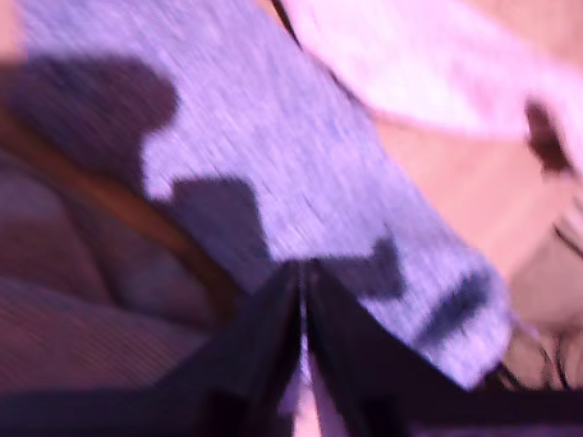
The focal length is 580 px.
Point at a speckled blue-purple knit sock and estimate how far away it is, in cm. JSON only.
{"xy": [203, 107], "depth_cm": 22.9}
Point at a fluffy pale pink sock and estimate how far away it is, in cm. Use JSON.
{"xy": [371, 10], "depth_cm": 28.8}
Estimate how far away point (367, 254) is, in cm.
22.2
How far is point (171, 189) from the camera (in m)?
0.231
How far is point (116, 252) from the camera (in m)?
0.229
